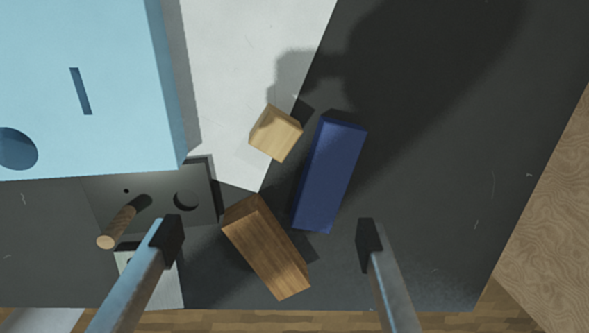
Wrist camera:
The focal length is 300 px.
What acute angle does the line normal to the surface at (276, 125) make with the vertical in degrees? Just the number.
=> 0
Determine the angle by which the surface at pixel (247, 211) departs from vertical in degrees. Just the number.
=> 1
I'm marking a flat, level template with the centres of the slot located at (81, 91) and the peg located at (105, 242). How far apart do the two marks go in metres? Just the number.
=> 0.10
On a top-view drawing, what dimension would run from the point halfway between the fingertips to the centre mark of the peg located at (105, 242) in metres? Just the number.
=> 0.12
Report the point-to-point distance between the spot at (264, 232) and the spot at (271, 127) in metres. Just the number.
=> 0.09
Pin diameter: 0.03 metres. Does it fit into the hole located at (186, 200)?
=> No
